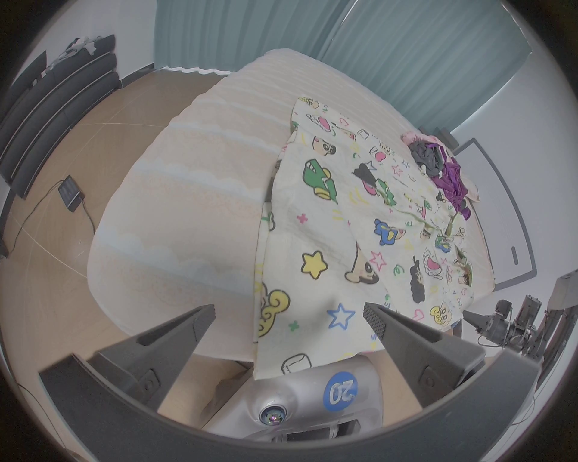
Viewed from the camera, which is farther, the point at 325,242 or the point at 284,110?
the point at 284,110

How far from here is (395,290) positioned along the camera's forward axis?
14.3 centimetres

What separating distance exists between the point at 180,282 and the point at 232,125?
18.7cm

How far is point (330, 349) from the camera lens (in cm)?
10.0

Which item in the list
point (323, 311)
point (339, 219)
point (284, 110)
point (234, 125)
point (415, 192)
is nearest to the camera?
point (323, 311)

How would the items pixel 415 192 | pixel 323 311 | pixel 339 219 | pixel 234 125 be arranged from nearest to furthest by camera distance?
1. pixel 323 311
2. pixel 339 219
3. pixel 234 125
4. pixel 415 192

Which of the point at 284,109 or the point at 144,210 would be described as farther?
the point at 284,109

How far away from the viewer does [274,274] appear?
0.107 meters

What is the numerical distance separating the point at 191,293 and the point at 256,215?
0.245ft

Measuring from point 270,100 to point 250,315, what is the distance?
1.064ft

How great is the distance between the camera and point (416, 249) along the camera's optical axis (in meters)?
0.186

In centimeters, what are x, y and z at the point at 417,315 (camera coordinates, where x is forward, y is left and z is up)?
(14.3, -16.0, -10.6)

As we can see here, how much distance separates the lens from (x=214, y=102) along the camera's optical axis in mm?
186

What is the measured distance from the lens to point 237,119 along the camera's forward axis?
0.583ft

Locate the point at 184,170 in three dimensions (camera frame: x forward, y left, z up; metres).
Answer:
(0.120, 0.094, 0.055)

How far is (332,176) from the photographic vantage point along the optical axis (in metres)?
0.158

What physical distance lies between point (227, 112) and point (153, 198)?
0.538 feet

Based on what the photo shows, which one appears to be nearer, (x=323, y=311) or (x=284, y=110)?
(x=323, y=311)

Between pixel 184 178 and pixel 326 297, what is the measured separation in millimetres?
153

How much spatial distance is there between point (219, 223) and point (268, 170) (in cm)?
7.6

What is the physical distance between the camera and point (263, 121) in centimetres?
19.2

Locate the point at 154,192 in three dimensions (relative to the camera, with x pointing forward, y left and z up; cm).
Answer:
(10.0, 10.9, 3.1)

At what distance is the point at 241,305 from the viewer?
96mm
